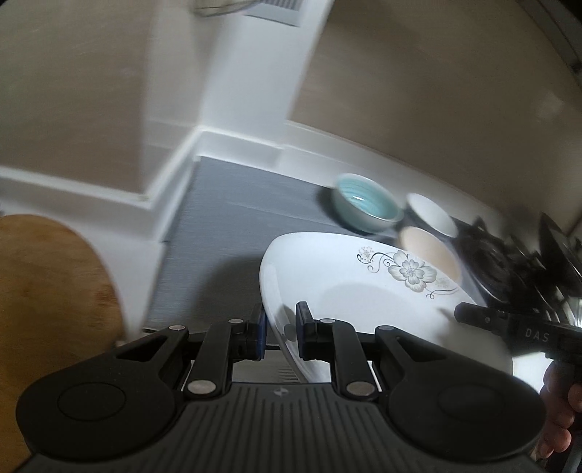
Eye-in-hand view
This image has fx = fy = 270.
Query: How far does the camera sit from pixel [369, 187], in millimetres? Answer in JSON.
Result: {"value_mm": 463}
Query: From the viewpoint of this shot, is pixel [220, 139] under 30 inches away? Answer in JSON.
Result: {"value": true}
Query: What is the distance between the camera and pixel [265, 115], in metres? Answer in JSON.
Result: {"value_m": 0.412}
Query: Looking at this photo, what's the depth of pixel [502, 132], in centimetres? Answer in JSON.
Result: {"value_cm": 53.1}
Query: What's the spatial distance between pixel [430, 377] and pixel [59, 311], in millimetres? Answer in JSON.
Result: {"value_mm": 275}
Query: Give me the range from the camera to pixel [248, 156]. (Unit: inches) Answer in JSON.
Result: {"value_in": 17.8}
